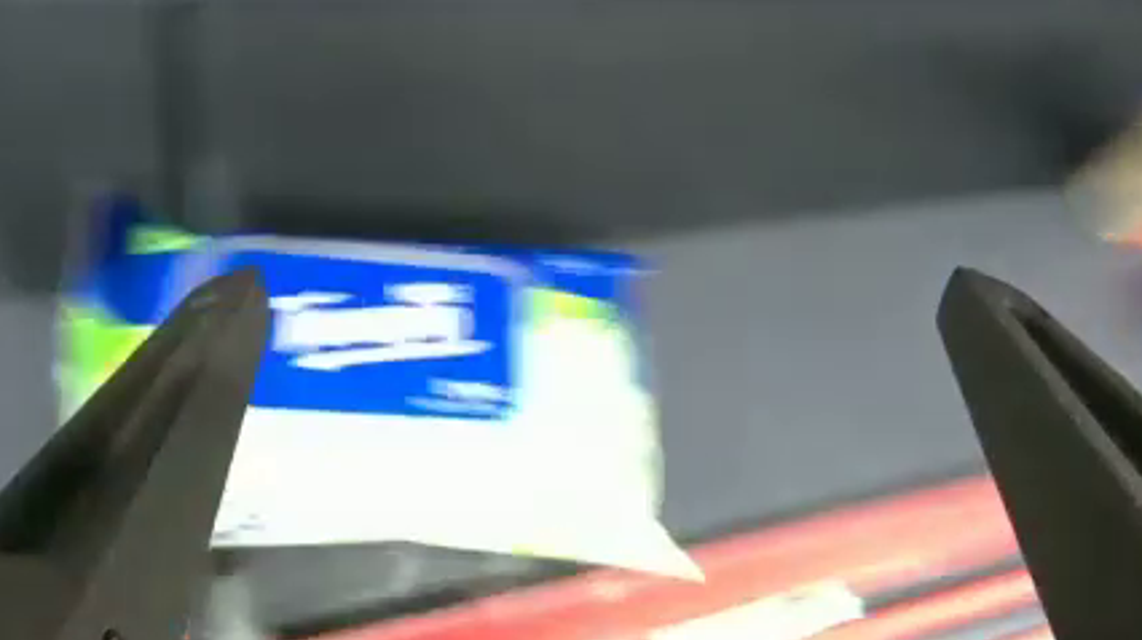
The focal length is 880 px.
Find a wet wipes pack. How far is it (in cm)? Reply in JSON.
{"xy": [454, 424], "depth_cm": 26.0}
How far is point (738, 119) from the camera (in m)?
0.45
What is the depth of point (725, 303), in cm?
38.6
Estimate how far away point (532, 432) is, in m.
0.27
